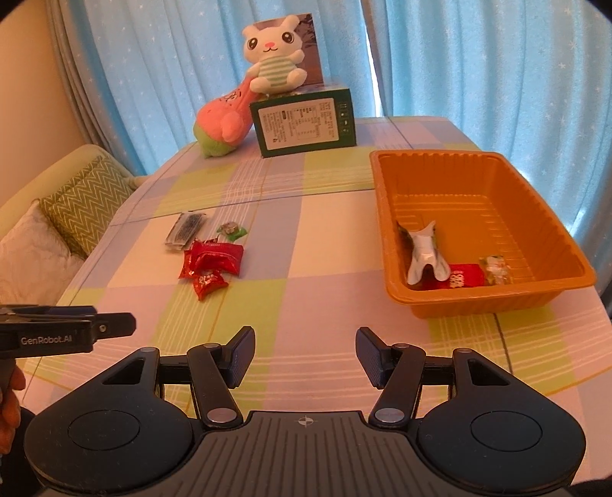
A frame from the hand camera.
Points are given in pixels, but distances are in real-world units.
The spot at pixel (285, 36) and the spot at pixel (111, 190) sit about 1.01 m from each other.
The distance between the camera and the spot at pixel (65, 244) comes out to 0.92 m.
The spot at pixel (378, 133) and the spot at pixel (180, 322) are 0.56 m apart.
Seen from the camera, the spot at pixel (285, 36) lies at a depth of 0.44 m.
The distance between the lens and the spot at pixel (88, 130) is 1.15 m.
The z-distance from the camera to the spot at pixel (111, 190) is 1.03 m.
